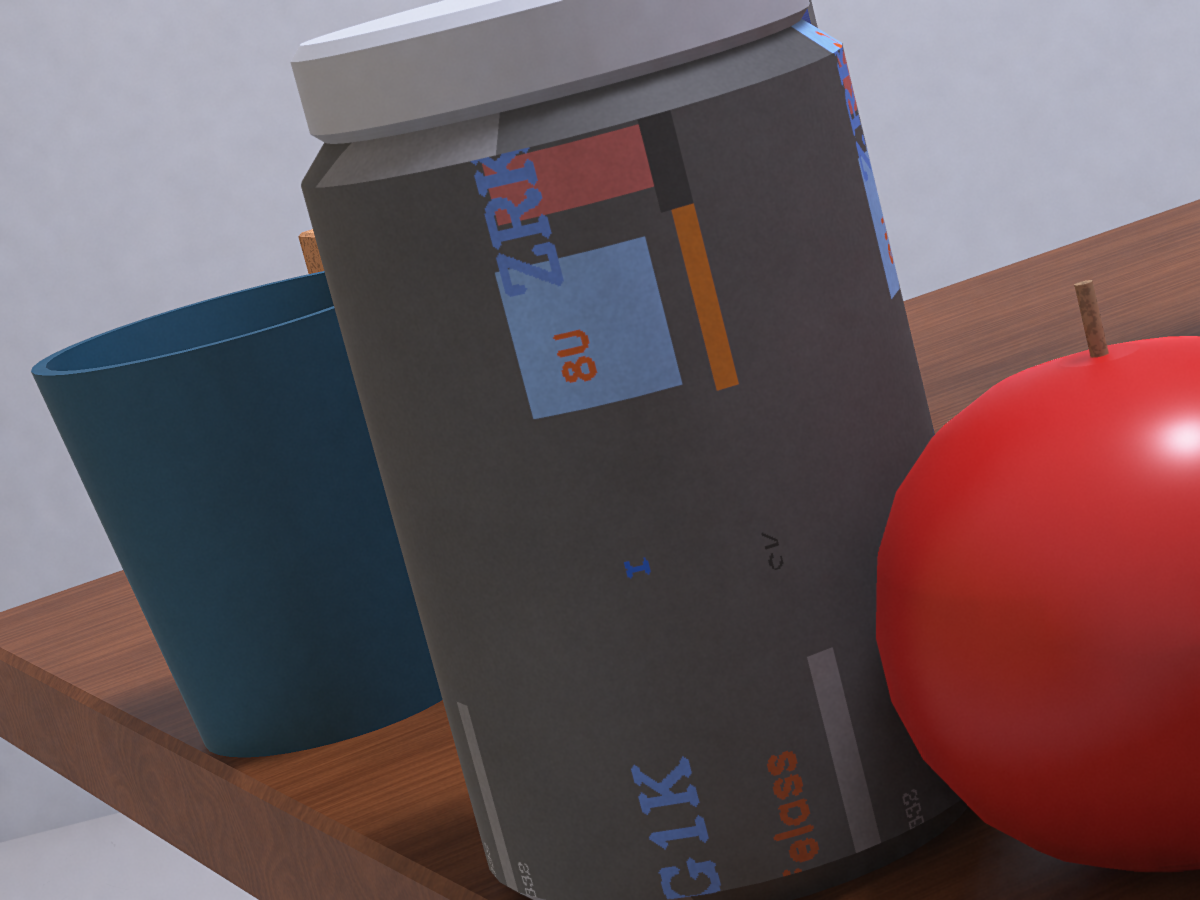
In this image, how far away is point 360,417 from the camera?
0.56 metres

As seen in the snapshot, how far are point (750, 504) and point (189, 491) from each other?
17.6 centimetres

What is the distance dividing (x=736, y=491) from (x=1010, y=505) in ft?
0.16

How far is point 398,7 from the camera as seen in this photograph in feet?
9.04

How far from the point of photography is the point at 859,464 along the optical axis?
415mm

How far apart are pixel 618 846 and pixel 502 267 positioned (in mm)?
86

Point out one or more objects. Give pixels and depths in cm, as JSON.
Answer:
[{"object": "cup", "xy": [249, 515], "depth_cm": 55.2}]

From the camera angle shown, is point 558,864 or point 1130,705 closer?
point 1130,705

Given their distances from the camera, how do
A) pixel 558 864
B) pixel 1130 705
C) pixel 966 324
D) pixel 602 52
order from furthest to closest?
pixel 966 324, pixel 558 864, pixel 602 52, pixel 1130 705

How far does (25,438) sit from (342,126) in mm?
2471

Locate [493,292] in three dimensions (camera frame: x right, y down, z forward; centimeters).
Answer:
(-1.5, -2.2, 40.2)

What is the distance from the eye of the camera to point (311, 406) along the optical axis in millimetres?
549

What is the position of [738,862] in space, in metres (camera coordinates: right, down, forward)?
(0.020, 0.059, 0.415)

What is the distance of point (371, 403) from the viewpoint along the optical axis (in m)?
0.43

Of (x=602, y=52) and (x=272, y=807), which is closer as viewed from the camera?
(x=602, y=52)

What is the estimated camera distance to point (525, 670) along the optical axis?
41.9 centimetres

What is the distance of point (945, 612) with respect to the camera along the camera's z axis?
1.235 feet

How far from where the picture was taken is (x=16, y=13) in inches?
108.29
